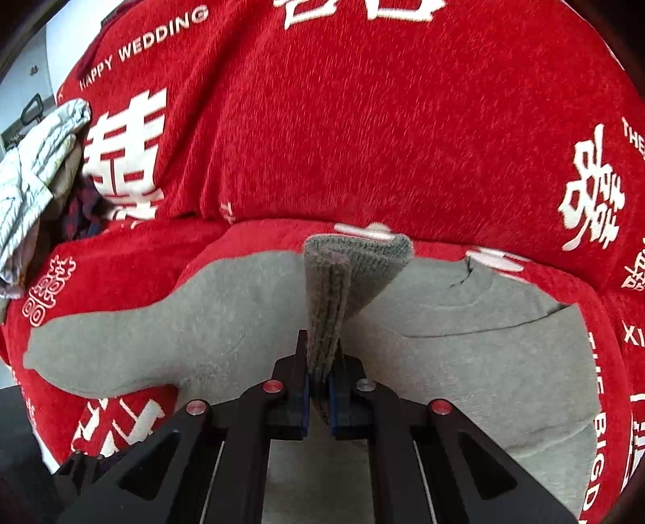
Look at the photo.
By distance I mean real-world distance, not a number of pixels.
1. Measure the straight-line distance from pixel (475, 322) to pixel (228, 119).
It comes to 39.7 cm.
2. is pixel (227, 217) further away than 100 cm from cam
No
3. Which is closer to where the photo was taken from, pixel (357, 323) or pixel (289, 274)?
pixel (357, 323)
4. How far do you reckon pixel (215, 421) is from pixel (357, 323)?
Straight line: 17.3 cm.
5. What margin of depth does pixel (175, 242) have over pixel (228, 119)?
It's 8.5 cm farther away.
